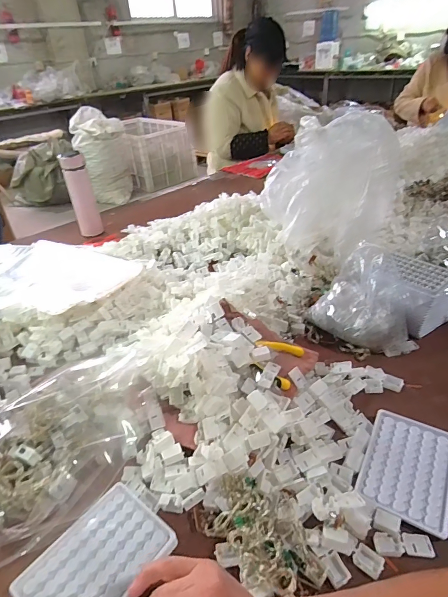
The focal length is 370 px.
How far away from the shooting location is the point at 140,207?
1277 mm

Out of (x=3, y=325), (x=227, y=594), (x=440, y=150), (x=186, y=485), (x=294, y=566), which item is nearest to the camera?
(x=227, y=594)

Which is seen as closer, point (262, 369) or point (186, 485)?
point (186, 485)

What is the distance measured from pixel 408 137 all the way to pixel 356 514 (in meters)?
1.190

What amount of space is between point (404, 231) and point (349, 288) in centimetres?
35.3

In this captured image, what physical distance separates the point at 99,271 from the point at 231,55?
146.9 cm

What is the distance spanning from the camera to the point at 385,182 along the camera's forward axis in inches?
29.77

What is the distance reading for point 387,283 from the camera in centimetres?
59.4

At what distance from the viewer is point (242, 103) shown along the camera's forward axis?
169.1 centimetres

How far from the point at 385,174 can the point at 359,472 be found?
57.5 centimetres

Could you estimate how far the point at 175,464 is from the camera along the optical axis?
0.451 meters

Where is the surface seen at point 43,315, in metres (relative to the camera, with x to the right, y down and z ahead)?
(-0.316, 0.030, 0.649)

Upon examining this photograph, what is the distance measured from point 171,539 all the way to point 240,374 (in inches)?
8.22

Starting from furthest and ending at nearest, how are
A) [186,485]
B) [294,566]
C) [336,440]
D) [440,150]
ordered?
1. [440,150]
2. [336,440]
3. [186,485]
4. [294,566]

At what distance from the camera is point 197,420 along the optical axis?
1.567ft

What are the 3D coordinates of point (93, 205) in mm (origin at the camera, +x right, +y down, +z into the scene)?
(-374, -266, 1062)

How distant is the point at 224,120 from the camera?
1.759m

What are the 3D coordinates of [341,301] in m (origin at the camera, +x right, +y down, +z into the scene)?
(0.201, 0.005, 0.634)

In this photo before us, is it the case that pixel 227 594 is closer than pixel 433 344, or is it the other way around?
pixel 227 594

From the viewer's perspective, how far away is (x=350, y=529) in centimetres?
38.8

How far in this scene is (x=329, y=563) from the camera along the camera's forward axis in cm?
36.7

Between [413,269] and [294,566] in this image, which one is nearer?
[294,566]

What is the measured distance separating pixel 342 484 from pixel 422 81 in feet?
7.225
